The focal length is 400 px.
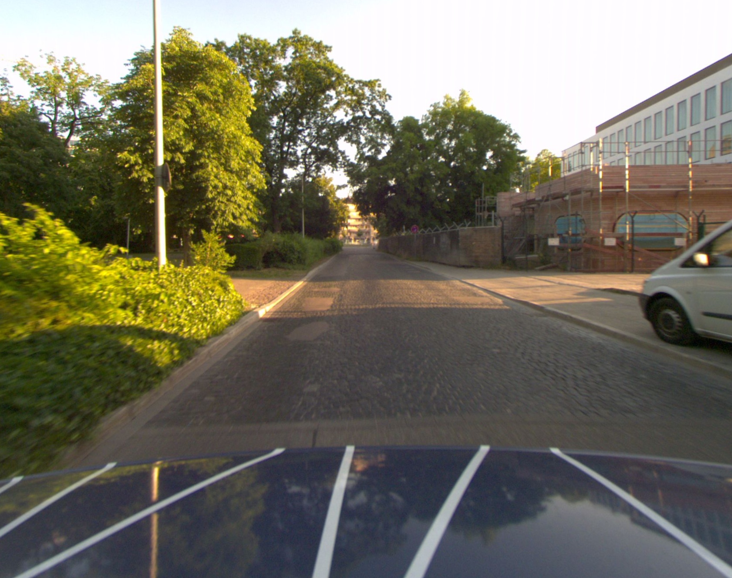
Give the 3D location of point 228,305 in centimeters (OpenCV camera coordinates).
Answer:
(-278, 31, 797)

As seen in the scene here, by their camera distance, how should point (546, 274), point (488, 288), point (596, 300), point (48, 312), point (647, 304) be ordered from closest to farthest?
point (48, 312) < point (647, 304) < point (596, 300) < point (488, 288) < point (546, 274)

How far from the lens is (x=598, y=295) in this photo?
11292 mm

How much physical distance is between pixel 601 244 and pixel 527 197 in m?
6.19

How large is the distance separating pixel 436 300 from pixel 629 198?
12449 mm

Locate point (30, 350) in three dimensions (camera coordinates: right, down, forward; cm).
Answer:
(-340, 61, 398)

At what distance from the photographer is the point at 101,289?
17.2 feet

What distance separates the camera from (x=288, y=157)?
34115mm

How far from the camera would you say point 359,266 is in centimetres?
2590

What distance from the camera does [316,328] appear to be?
26.2 ft

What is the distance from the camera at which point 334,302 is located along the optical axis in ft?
37.2

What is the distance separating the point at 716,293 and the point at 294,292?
10.9 m

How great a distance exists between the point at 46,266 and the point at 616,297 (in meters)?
12.2

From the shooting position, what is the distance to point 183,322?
640 centimetres

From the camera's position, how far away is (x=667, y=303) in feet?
18.8

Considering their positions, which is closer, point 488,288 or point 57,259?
point 57,259

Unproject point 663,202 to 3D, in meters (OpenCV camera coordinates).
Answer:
(13.14, -3.89, 17.83)

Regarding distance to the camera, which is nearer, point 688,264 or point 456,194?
point 688,264

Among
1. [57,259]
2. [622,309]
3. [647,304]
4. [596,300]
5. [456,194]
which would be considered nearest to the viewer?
[57,259]

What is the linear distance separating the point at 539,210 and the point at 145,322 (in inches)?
908

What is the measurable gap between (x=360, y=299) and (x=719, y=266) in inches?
309

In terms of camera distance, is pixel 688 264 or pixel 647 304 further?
pixel 647 304

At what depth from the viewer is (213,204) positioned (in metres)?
17.3
